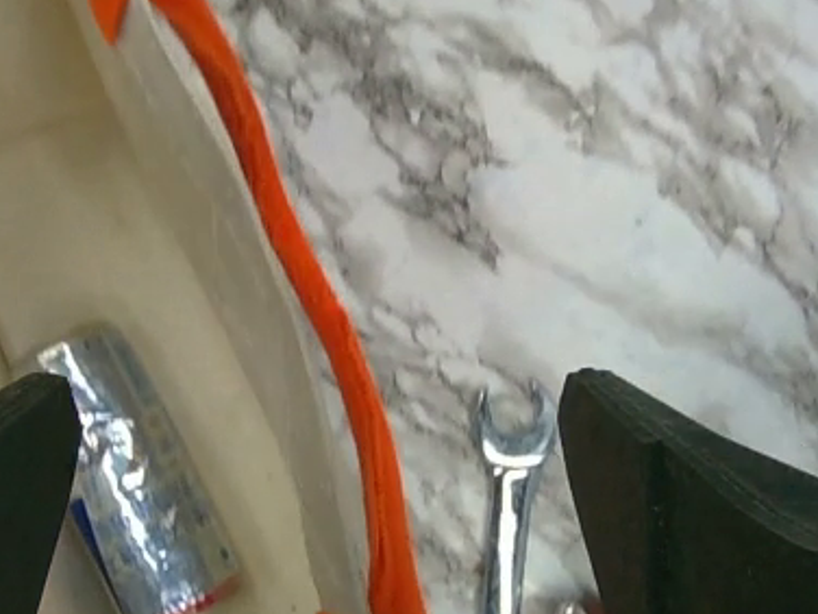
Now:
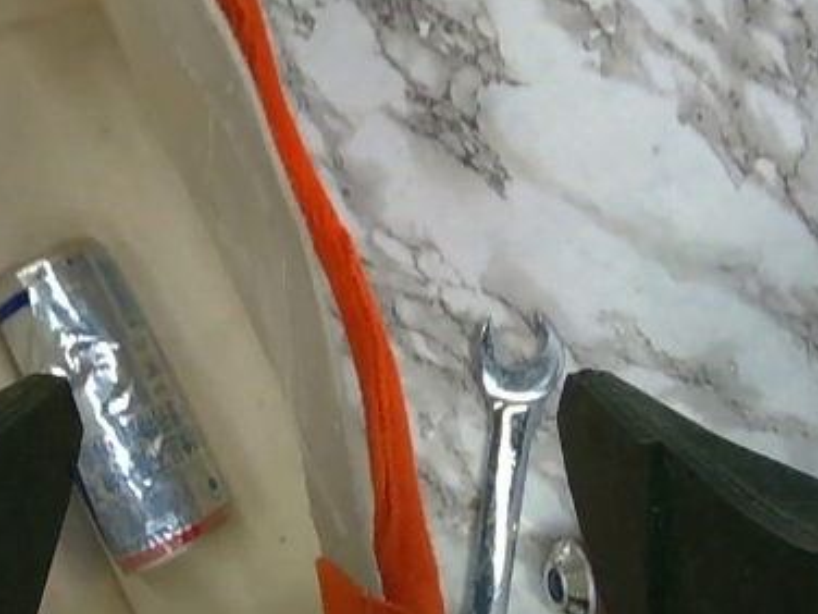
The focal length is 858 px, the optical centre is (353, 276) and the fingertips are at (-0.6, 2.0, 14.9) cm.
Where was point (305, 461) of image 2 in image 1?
[304, 522]
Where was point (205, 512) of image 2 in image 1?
[217, 581]
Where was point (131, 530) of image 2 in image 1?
[147, 601]
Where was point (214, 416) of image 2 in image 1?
[224, 489]
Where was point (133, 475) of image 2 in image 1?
[149, 547]
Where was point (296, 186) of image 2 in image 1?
[292, 271]
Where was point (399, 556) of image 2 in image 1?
[391, 605]
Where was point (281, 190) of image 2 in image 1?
[275, 279]
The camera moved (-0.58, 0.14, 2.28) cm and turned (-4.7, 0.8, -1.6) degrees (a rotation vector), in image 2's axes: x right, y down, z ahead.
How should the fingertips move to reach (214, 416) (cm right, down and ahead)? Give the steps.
In image 1: (224, 489)
Lens distortion: small
With the camera's turn undone = (224, 489) rotated by (4.7, -0.8, 1.6) degrees = (209, 412)
Shift in x = 209 - 214 = -5 px, too small to triangulate
Depth ≈ 39.5 cm
Right of the camera = (x - centre x) * depth / focal length = (214 - 353) * 39.5 / 858 = -6.4 cm
Down from the camera = (y - centre y) * depth / focal length = (416 - 276) * 39.5 / 858 = 6.4 cm
From the fingertips = (right, down, depth) - fingertips = (-6.4, 6.4, 39.5) - (-0.6, 2.0, 14.9) = (-5.8, 4.4, 24.6) cm
Would the fingertips close on that exact spot? no
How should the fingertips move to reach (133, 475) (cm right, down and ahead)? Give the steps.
In image 1: (149, 547)
Lens distortion: small
With the camera's turn undone = (149, 547) rotated by (4.7, -0.8, 1.6) degrees = (135, 466)
Shift in y = 466 - 475 = -9 px, too small to triangulate
Depth ≈ 34.1 cm
Right of the camera = (x - centre x) * depth / focal length = (133 - 353) * 34.1 / 858 = -8.7 cm
Down from the camera = (y - centre y) * depth / focal length = (475 - 276) * 34.1 / 858 = 7.9 cm
From the fingertips = (right, down, depth) - fingertips = (-8.7, 7.9, 34.1) - (-0.6, 2.0, 14.9) = (-8.1, 5.9, 19.2) cm
Would the fingertips close on that exact spot? no
